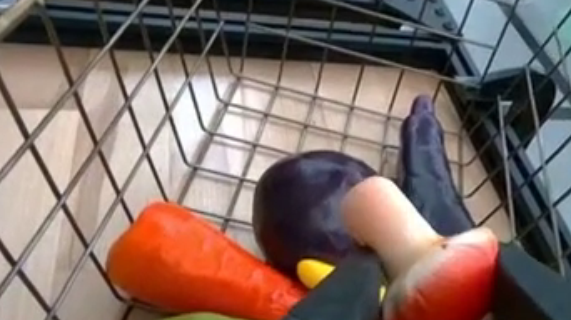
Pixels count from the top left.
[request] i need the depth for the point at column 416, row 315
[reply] 9.3cm
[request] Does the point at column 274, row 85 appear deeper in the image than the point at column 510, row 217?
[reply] yes
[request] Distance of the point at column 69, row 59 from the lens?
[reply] 36.8cm
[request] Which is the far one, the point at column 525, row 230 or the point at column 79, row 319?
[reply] the point at column 525, row 230
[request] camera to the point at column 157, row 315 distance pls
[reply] 24.4cm
